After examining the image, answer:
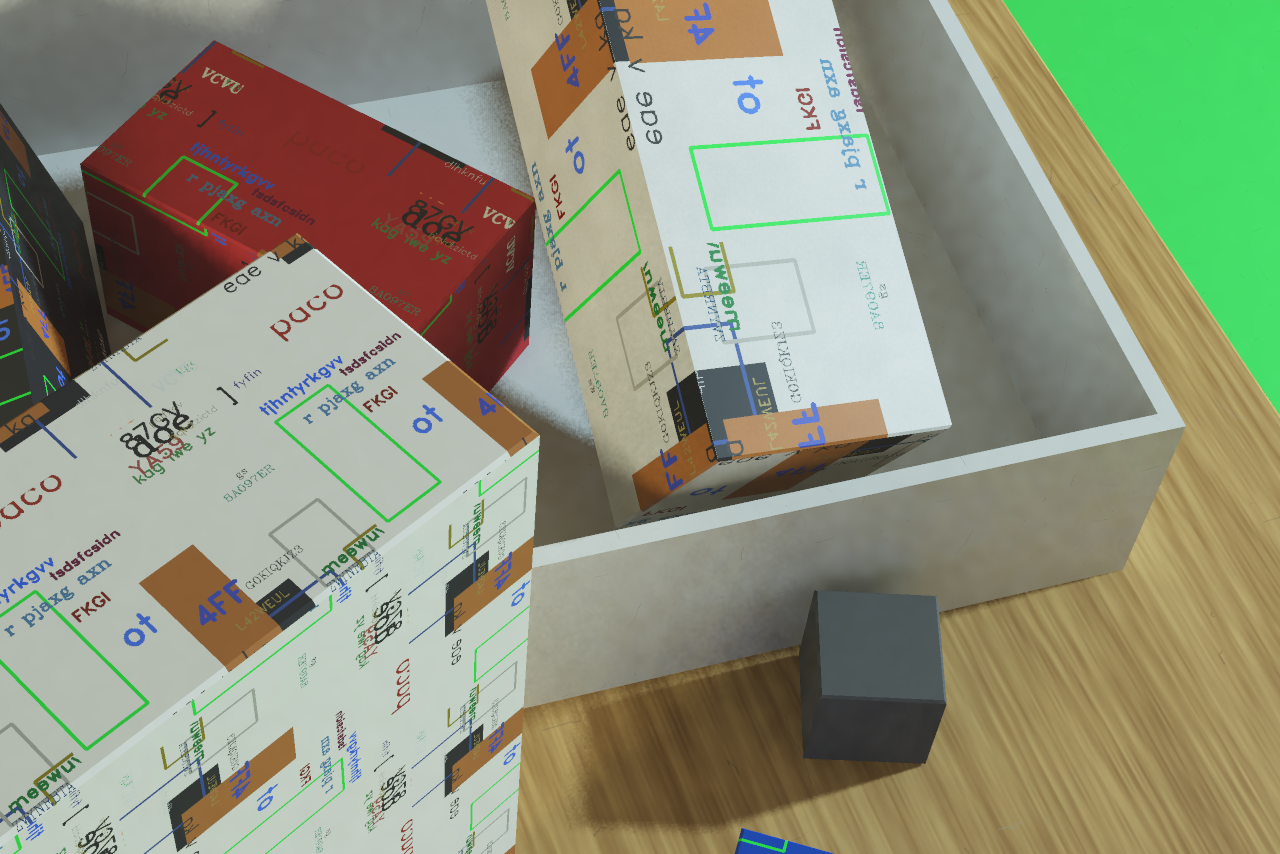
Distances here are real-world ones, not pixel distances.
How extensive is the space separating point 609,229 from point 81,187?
8.86 inches

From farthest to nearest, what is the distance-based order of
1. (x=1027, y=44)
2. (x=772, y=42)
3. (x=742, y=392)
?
(x=1027, y=44), (x=772, y=42), (x=742, y=392)

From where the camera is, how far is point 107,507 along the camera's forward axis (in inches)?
13.14

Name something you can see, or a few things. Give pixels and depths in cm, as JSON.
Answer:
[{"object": "cube", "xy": [871, 677], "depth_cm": 63.4}]

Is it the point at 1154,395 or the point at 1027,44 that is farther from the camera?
the point at 1027,44

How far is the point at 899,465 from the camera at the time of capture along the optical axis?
2.370 ft

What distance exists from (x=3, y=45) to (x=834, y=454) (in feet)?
1.03

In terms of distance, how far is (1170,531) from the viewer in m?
0.72

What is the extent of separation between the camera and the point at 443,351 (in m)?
0.67

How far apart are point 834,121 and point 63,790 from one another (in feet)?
1.30

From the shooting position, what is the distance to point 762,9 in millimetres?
653

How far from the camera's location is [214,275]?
26.90 inches

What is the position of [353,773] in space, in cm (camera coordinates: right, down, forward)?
(-4.8, 5.8, 37.5)

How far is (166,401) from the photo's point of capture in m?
0.35

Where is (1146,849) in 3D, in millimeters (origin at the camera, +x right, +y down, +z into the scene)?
(147, 122, 648)

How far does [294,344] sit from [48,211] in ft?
1.23

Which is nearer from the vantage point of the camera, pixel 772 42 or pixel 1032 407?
pixel 772 42

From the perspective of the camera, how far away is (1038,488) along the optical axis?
2.135ft
